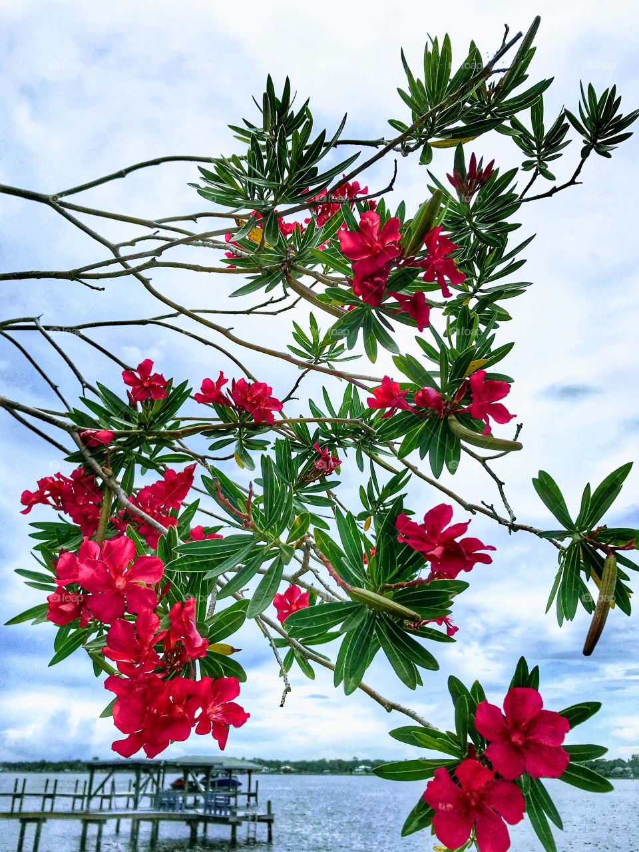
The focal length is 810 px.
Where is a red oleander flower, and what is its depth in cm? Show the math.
Pixel: (442, 543)
Edge pixels: (398, 517), (487, 564)
Span in the image = sqrt((487 - 398)^2 + (564 - 517)^2) = 101 px
True span: about 8.5 cm
Distance from the camera = focal length * true span / span in the image = 810 * 8.5 / 101 = 68.2 cm
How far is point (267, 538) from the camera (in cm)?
73.5
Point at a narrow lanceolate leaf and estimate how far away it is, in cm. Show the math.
Pixel: (413, 769)
Edge pixels: (373, 773), (458, 764)
Span in the image = sqrt((458 - 373)^2 + (773 - 764)^2) = 85 px
True span: about 7.0 cm
Distance from the camera = focal length * true span / span in the image = 810 * 7.0 / 85 = 66.7 cm
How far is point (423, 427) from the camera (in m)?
0.85
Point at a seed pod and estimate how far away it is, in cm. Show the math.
Pixel: (602, 604)
Edge pixels: (589, 656), (614, 554)
Span in the image = sqrt((614 - 589)^2 + (656 - 554)^2) = 105 px
True span: about 8.9 cm
Distance from the camera = focal length * true span / span in the image = 810 * 8.9 / 105 = 68.7 cm
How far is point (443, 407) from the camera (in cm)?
83.5
